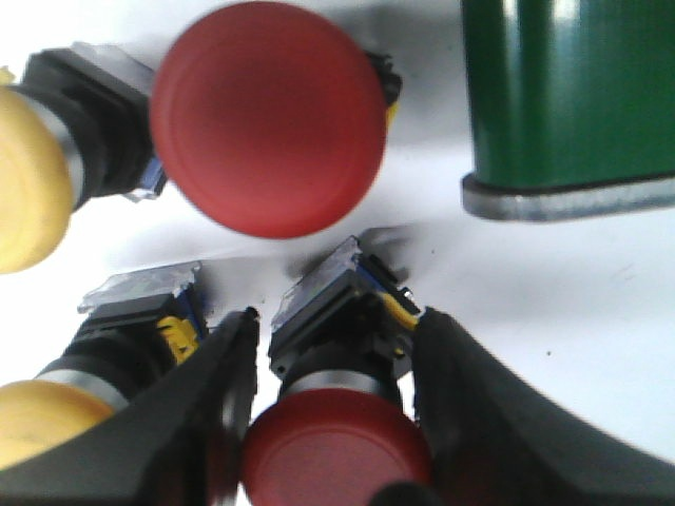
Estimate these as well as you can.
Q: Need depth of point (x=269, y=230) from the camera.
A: 3.5 inches
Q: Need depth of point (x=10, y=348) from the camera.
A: 7.7 inches
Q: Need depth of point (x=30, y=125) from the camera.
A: 3.5 inches
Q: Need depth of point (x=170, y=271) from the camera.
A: 6.8 inches
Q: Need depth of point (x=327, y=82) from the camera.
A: 3.1 inches
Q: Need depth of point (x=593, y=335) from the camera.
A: 6.8 inches
